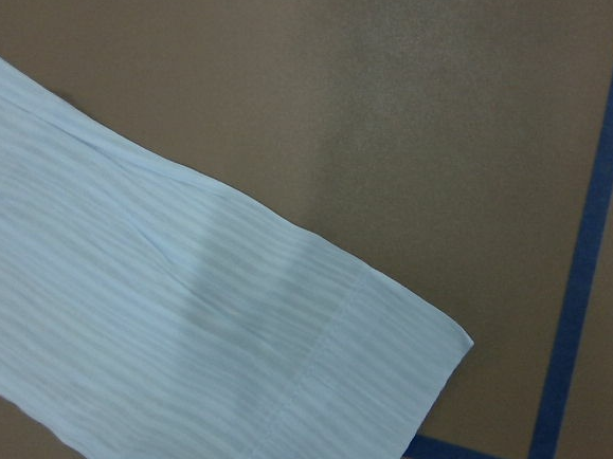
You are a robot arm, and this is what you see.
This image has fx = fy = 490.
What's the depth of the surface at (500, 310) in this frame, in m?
Maybe 0.200 m.

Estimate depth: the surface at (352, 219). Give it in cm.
20.6 cm, roughly.

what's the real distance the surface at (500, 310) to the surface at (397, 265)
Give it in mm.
My estimate is 46 mm.

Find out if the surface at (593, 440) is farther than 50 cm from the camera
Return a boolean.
False

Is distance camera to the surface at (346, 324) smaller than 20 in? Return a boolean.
True

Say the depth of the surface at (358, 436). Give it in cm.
19.3 cm from the camera.

